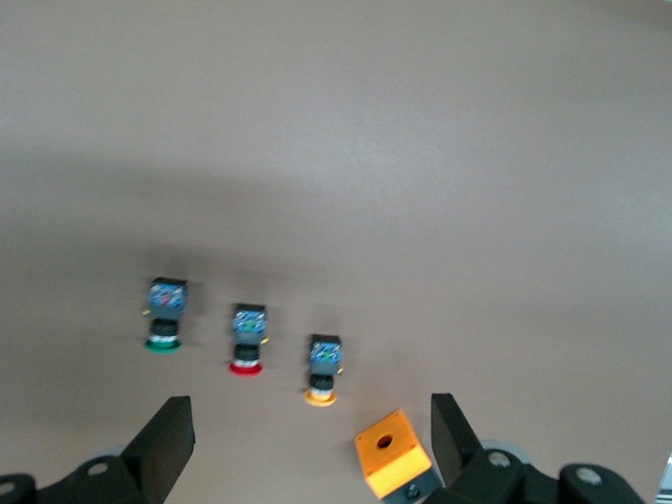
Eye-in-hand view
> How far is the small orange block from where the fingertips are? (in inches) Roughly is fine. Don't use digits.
Fourteen inches
